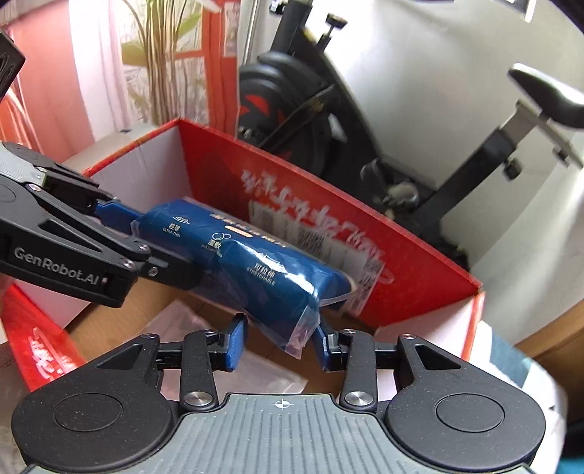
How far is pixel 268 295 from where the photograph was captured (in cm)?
12.9

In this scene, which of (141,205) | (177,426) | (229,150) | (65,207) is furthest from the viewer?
(141,205)

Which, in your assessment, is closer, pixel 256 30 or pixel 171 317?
pixel 171 317

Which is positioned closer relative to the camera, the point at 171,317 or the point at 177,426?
the point at 177,426

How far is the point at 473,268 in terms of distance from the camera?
0.879 m

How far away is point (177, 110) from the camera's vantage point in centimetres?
52.5

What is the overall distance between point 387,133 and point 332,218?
2.681ft

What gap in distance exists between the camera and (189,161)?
260 mm

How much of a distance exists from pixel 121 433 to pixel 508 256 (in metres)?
0.941

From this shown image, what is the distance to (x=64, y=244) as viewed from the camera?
0.237ft

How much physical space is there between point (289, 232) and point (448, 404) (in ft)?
0.641

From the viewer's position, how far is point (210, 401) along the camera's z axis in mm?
57

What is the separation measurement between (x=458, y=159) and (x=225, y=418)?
950mm

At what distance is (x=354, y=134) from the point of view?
2.089ft

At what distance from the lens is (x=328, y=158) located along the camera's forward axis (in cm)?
76.0

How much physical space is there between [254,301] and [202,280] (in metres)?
0.034

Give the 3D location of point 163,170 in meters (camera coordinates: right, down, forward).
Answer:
(-0.115, -0.085, 0.248)

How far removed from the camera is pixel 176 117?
1.765ft

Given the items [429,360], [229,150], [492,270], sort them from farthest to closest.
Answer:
1. [492,270]
2. [229,150]
3. [429,360]

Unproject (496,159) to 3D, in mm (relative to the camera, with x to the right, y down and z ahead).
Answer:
(469, -206, 419)

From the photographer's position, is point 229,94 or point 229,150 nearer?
point 229,150

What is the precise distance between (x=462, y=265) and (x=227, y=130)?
0.933m

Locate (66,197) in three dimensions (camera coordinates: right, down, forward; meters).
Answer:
(-0.133, -0.036, 0.130)
